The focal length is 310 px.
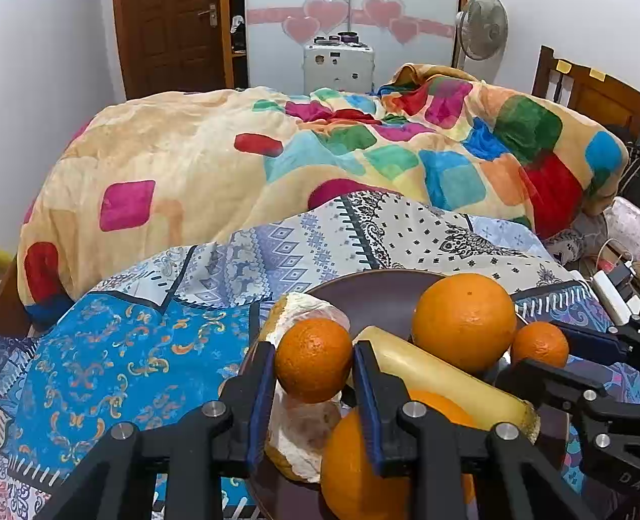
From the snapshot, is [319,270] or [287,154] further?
[287,154]

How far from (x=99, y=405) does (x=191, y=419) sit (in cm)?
14.8

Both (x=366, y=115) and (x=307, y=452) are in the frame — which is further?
(x=366, y=115)

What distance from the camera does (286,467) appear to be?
4.65 inches

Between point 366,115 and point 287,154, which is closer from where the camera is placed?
point 287,154

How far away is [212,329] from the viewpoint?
7.78 inches

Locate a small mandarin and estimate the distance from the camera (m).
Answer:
(313, 360), 0.102 m

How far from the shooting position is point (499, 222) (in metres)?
0.430

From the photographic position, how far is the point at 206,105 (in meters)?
0.660

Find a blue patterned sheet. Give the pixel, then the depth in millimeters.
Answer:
(123, 350), 179 millimeters

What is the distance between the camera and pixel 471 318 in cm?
14.8

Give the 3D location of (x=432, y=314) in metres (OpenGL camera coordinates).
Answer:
(0.061, -0.029, -0.160)

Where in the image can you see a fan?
[482,27]

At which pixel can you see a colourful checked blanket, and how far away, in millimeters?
[365, 158], 480 millimeters

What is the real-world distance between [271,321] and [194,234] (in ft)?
0.783

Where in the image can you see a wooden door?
(168, 16)

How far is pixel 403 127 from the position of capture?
0.615m

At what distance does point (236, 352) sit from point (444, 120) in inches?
29.83

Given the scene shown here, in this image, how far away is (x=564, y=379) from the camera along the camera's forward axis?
0.346ft

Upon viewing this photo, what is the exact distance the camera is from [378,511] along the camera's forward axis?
78mm

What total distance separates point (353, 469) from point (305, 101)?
91.3 cm

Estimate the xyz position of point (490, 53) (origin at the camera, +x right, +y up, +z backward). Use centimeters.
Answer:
(95.4, 116.7, -125.8)
